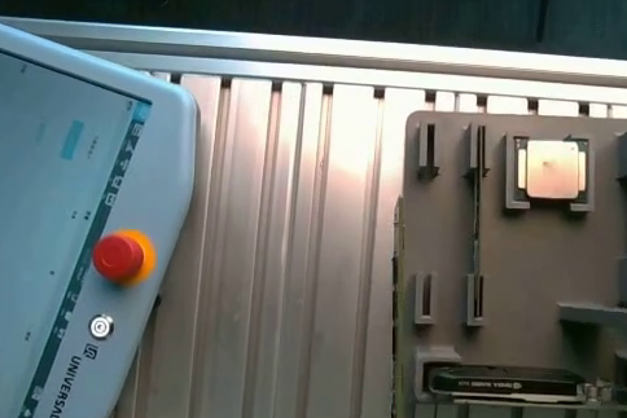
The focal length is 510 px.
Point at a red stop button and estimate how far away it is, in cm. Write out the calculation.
Position in the image: (118, 253)
Endpoints: (98, 243), (139, 271)
Size in the image = sqrt((139 - 98)^2 + (271 - 243)^2) = 50 px
Real size ≈ 3.1 cm
Depth = focal length * real size / size in the image = 510 * 3.1 / 50 = 31.6 cm
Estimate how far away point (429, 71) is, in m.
0.405
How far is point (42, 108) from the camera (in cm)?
35.9
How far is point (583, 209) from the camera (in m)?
0.369
